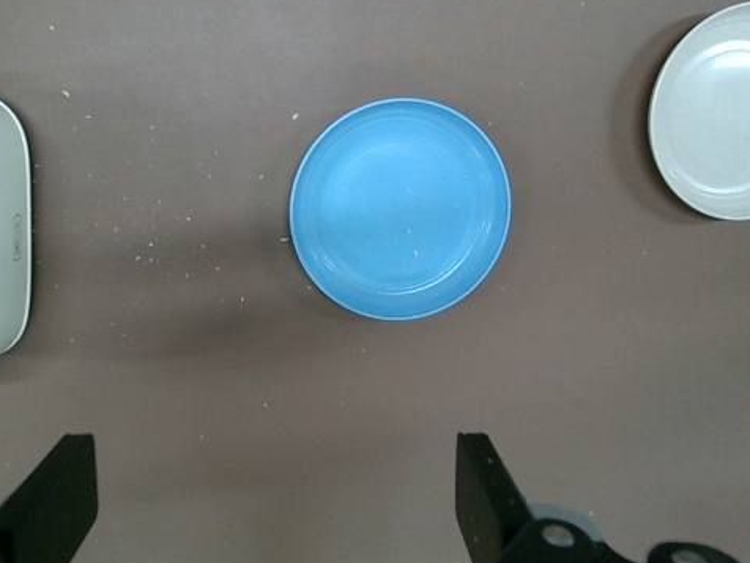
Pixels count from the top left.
- To pick up the blue plate at pixel (402,208), how wide is it across?
(1) 0.201 m
(2) 0.517 m
(3) 0.322 m
- 1
- Where along the depth axis is the blue plate at pixel (402,208), counting from the camera?
(1) 0.557 m
(2) 0.325 m
- 1
- Along the viewing direction, how far away is the beige plate at pixel (738,111)?
(1) 0.855 m
(2) 0.567 m
- 2
